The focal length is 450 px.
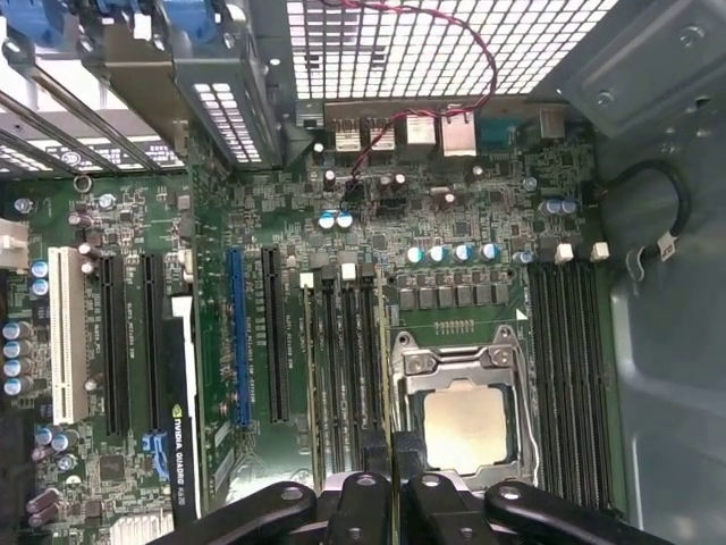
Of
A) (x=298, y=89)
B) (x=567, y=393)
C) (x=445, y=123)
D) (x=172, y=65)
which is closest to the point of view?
(x=172, y=65)

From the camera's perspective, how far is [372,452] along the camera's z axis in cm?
14.5

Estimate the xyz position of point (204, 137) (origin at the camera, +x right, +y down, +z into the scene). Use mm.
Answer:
(-64, -58, 184)

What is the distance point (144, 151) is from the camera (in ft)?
0.681

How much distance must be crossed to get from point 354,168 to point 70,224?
0.144 meters

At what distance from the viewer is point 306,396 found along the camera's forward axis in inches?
9.28

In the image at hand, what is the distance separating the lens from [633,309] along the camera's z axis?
243 millimetres

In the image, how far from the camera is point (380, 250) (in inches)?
9.58

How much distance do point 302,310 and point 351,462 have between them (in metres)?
0.083

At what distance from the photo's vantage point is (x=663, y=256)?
212 mm

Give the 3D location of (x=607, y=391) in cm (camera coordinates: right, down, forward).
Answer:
(13.8, 6.2, 24.9)

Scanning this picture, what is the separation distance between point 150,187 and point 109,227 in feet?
0.097

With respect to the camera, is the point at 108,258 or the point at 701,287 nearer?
the point at 701,287

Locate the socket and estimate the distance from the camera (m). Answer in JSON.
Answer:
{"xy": [465, 421], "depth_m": 0.234}

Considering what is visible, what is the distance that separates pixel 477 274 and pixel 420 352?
5.3 centimetres

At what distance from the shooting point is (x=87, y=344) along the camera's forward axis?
227 mm

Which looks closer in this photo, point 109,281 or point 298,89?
point 298,89

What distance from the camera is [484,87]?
208 mm
